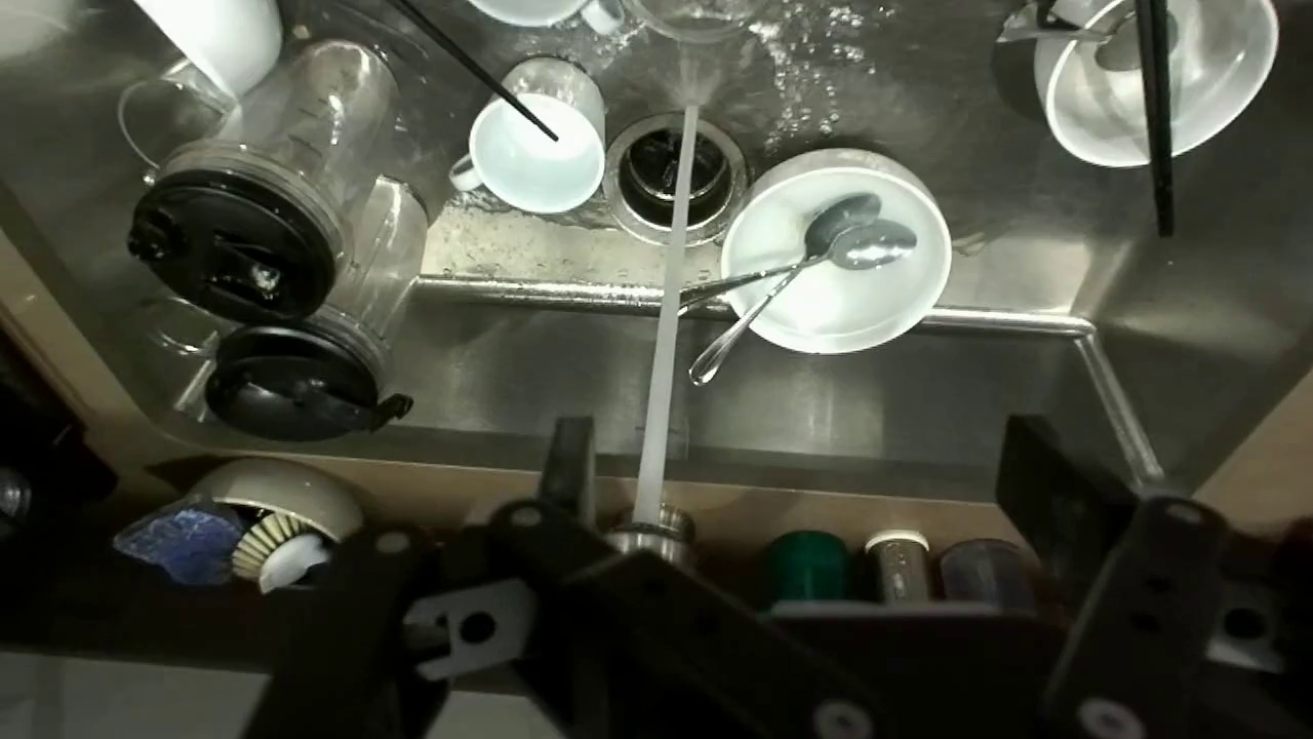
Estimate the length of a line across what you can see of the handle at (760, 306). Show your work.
Actual size ≈ 12.8 cm
Edge pixels: (692, 381), (802, 262)
Apparent size = √((802 - 692)² + (381 - 262)²) = 162 px
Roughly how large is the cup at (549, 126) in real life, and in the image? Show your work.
Actual size ≈ 10.2 cm
Edge pixels: (511, 204), (578, 69)
Apparent size = √((578 - 511)² + (204 - 69)²) = 151 px
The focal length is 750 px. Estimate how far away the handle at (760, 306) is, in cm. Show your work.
Distance = focal length × actual size / apparent size = 750 × 12.8 / 162 = 59.3 cm
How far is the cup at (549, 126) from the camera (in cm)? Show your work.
Distance = focal length × actual size / apparent size = 750 × 10.2 / 151 = 50.7 cm
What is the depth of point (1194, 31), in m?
0.432
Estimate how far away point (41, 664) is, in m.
0.604
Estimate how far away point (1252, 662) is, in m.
0.116
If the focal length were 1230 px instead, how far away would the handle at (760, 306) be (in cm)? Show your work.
Distance = focal length × actual size / apparent size = 1230 × 12.8 / 162 = 97.2 cm
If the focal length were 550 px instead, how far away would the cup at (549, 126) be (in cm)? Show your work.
Distance = focal length × actual size / apparent size = 550 × 10.2 / 151 = 37.2 cm
